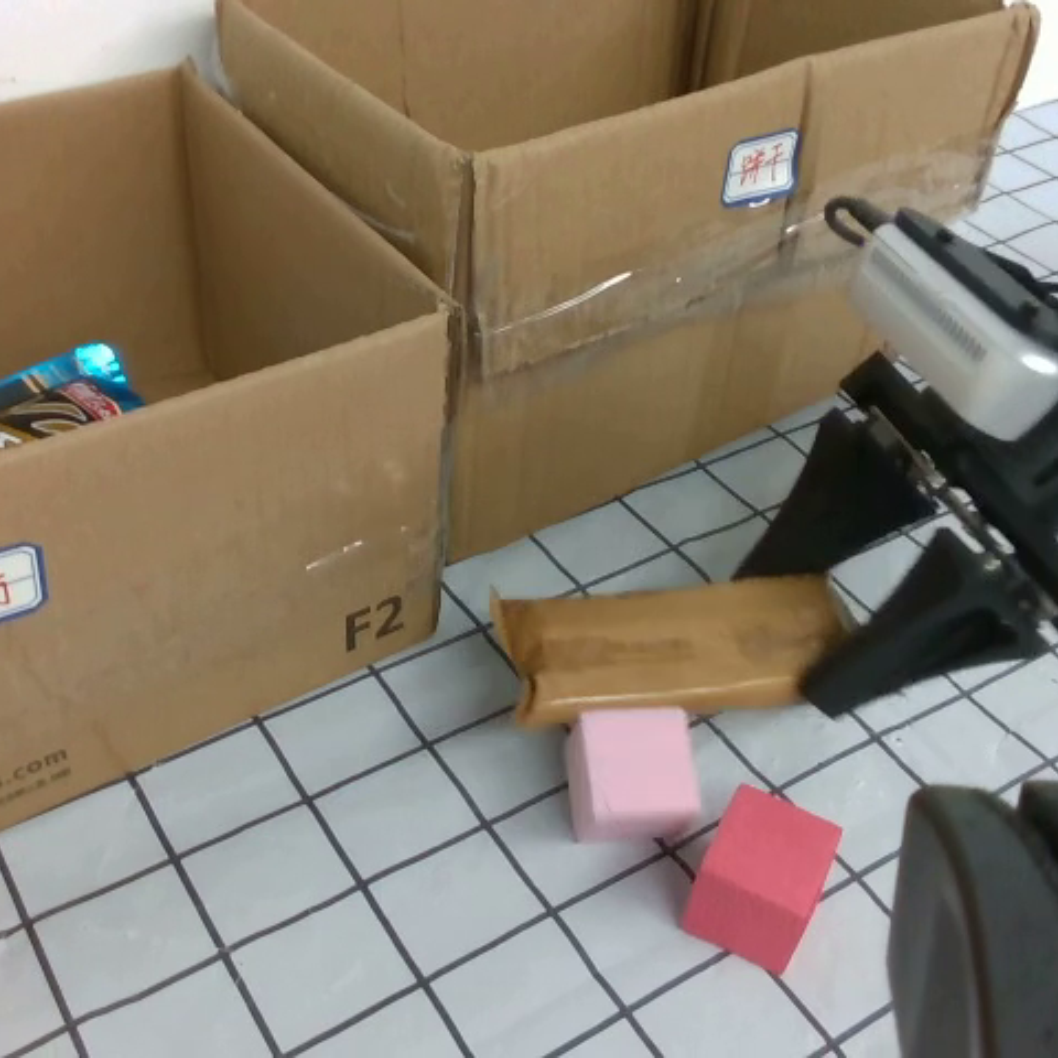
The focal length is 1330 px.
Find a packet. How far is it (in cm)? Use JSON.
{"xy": [666, 644], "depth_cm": 46.0}
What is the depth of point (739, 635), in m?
0.461
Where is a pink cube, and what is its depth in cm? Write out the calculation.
Pixel: (633, 772)
Edge pixels: (567, 775), (697, 775)
Span in pixels = 697 - 567 = 130 px
Physical span ≈ 4.3 cm
Depth = focal length * physical span / span in pixels = 1330 * 4.3 / 130 = 44.0 cm
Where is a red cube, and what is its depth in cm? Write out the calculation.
Pixel: (759, 876)
Edge pixels: (726, 949), (796, 806)
Span in pixels = sqrt((796 - 726)^2 + (949 - 806)^2) = 159 px
Physical span ≈ 4.9 cm
Depth = focal length * physical span / span in pixels = 1330 * 4.9 / 159 = 41.0 cm
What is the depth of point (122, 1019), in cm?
40.2
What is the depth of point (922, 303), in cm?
36.5
